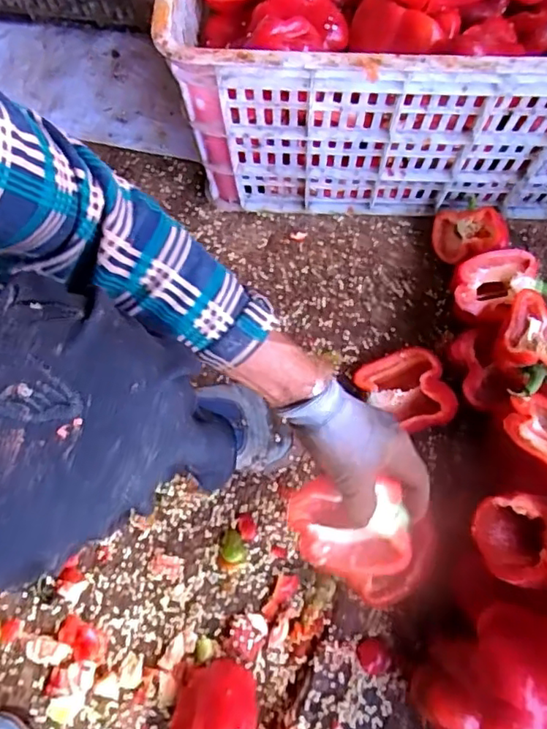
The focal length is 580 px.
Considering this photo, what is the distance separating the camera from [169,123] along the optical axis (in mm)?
733

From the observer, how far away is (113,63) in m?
0.762

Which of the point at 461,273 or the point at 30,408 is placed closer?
the point at 30,408

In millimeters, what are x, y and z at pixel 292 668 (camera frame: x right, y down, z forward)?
(20, 286, 622)

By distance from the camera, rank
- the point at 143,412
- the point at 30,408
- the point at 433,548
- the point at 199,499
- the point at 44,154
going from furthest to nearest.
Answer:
the point at 199,499 → the point at 433,548 → the point at 44,154 → the point at 143,412 → the point at 30,408

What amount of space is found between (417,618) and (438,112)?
47.9 centimetres

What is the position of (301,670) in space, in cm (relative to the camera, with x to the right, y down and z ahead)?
(2.9, 28.7, 61.9)

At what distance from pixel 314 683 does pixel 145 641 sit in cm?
17.0

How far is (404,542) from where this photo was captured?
1.609 ft

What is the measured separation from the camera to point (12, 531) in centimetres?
19.5

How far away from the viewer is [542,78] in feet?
1.420

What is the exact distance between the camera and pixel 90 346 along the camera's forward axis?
0.717 ft

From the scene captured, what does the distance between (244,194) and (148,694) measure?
0.531 meters

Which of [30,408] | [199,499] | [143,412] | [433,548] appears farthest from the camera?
[199,499]

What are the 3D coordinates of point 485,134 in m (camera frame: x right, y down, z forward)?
(0.208, -0.227, 0.526)

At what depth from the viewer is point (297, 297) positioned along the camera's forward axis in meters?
0.695

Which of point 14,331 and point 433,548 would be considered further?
point 433,548

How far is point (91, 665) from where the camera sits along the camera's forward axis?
24.20 inches

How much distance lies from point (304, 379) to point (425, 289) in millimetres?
321

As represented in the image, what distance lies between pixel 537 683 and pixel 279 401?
0.894 ft

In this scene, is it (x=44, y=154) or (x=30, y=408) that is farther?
(x=44, y=154)

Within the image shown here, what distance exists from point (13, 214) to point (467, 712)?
19.93 inches

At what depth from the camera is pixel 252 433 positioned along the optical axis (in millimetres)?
621
